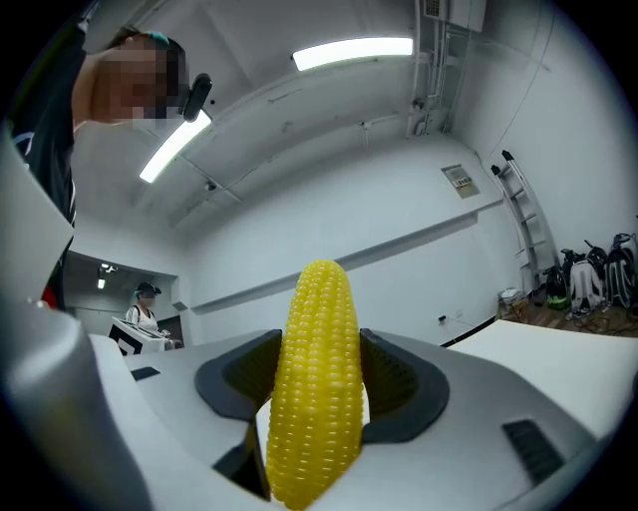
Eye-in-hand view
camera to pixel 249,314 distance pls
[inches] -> 80.7
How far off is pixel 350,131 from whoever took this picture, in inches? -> 69.9
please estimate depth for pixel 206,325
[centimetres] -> 223.3
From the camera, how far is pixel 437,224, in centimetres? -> 157.2
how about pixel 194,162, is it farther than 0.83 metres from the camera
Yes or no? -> yes
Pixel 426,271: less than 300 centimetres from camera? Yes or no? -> yes
